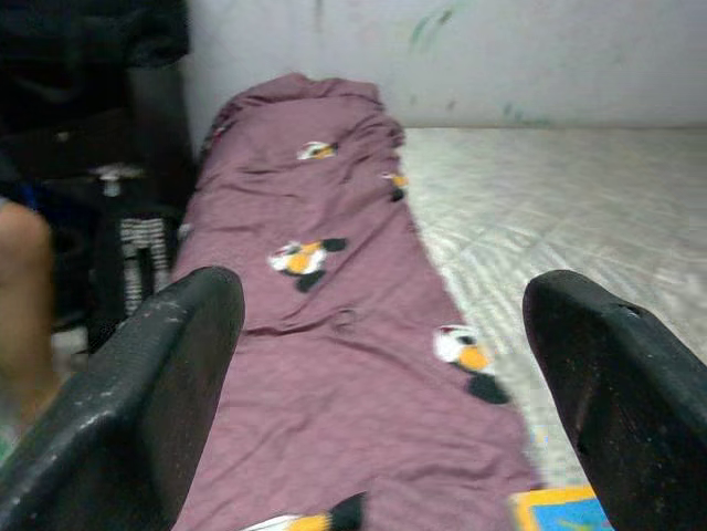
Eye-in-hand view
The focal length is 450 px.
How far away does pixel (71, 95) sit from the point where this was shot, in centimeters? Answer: Approximately 84.6 centimeters.
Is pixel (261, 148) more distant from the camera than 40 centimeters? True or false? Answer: true
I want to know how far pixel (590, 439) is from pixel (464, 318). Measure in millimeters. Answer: It's about 563 millimeters.
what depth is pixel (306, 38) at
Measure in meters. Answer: 1.182 meters from the camera.
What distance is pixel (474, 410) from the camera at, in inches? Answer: About 19.0 inches.
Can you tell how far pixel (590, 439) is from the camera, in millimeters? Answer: It's roughly 77 millimeters from the lens.
